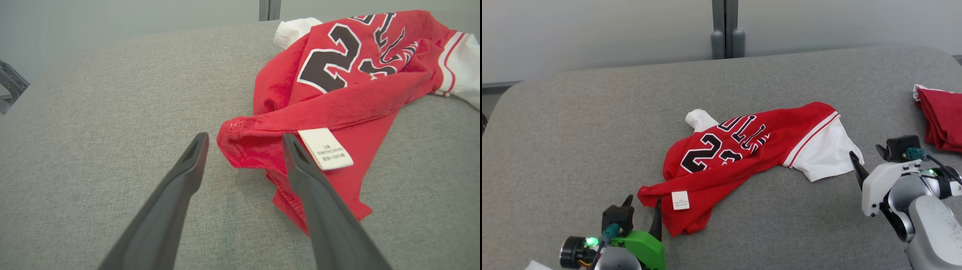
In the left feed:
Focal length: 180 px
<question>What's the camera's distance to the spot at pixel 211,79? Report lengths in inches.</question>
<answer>about 9.8 in</answer>
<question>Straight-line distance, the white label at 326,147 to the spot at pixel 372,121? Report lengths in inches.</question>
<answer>about 3.3 in</answer>
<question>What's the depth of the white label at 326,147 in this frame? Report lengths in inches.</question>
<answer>about 4.8 in</answer>
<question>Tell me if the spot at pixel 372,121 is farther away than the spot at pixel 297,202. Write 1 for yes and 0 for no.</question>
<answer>1</answer>
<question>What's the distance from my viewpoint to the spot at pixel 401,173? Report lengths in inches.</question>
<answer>about 6.5 in</answer>
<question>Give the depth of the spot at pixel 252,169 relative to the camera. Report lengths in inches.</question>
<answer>about 6.8 in</answer>
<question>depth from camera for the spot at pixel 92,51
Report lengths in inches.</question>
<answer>about 13.4 in</answer>
